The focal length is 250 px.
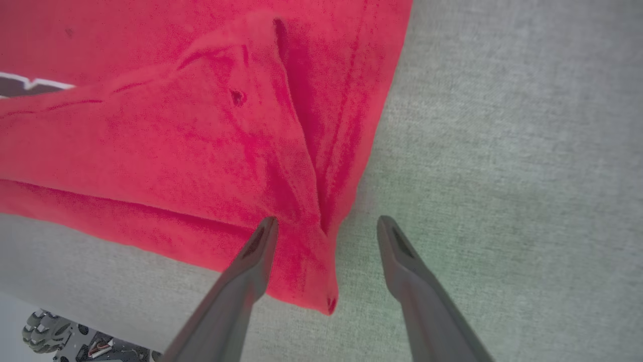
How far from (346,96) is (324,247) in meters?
0.066

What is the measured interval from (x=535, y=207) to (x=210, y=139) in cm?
14.3

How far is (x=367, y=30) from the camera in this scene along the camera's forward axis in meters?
0.098

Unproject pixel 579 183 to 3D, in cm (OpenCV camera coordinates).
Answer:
(10.5, 0.1, 9.8)

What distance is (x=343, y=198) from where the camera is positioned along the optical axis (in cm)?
11.0

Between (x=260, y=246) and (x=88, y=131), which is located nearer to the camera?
(x=260, y=246)

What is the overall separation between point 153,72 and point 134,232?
0.080 meters

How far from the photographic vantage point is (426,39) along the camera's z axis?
101mm

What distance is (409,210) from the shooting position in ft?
0.363

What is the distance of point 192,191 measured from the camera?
0.118 m

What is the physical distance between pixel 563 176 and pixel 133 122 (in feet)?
0.623

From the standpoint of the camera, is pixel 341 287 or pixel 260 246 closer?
pixel 260 246

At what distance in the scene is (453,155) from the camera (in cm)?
10.5

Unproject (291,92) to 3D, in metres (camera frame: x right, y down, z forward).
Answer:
(-0.013, -0.037, 0.105)

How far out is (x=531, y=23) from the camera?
0.095 m

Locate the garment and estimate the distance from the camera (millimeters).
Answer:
[176,125], 115 millimeters

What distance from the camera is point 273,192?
111mm
